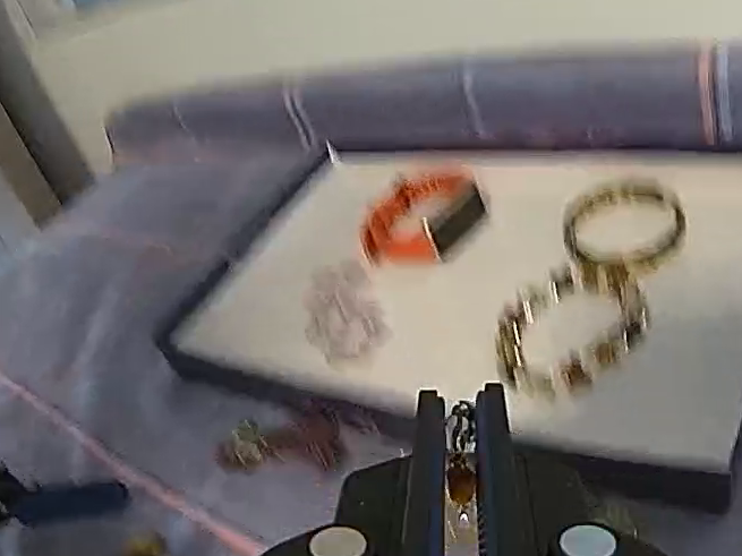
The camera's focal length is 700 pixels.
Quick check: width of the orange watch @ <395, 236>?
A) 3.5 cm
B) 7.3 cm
B)

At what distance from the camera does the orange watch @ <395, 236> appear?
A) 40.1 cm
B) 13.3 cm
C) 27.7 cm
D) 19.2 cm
A)

